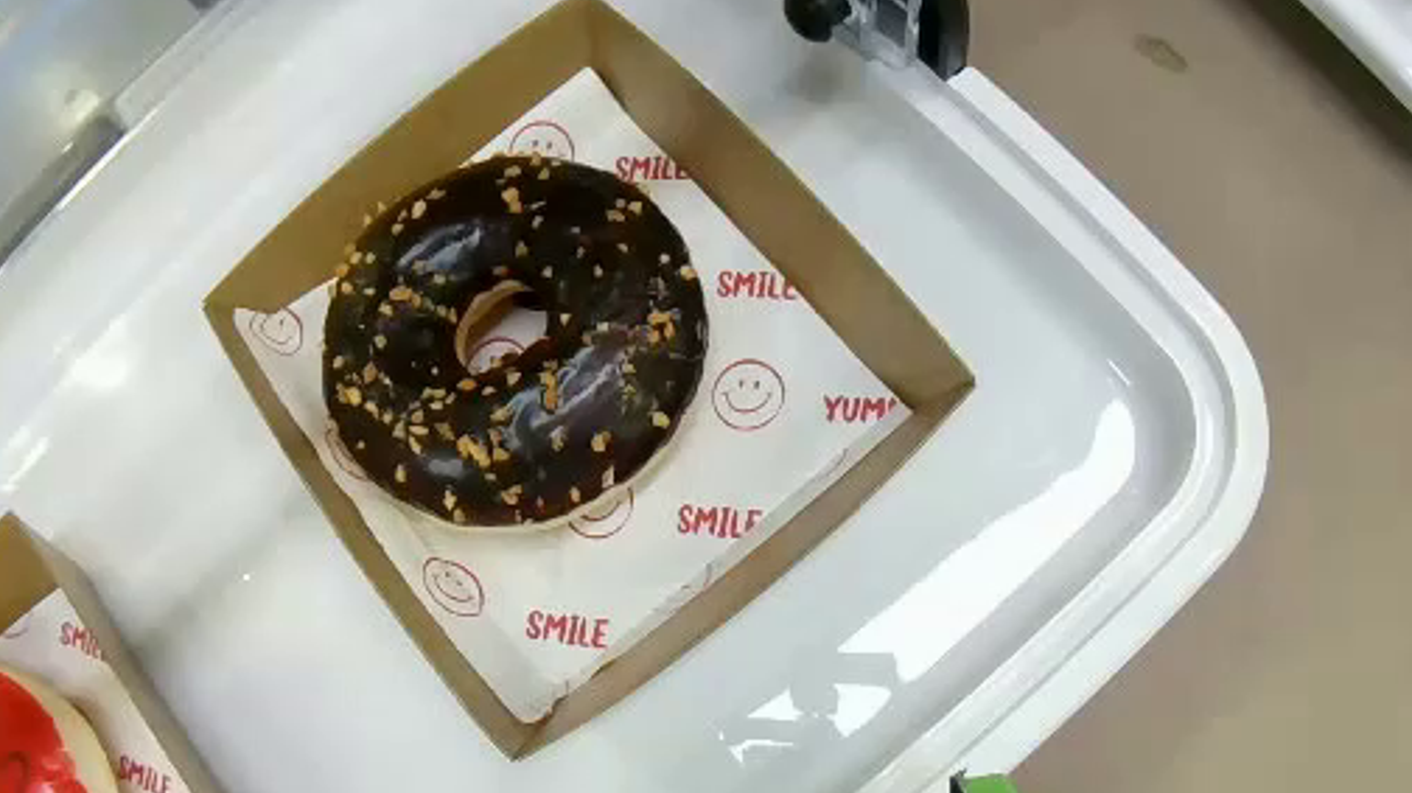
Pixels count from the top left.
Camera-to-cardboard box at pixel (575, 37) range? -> around 9.6 inches
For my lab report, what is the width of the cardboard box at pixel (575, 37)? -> around 5.2 inches
